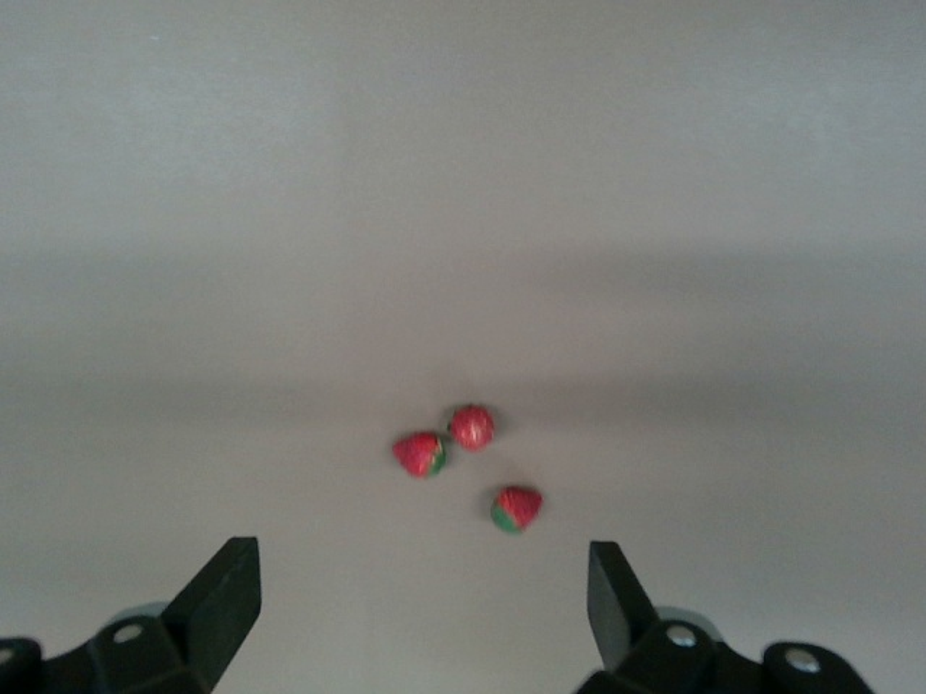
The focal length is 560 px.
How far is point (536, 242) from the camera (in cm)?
37.2
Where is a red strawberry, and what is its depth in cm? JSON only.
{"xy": [420, 451], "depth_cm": 39.5}
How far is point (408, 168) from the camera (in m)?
0.359
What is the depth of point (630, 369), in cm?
39.8
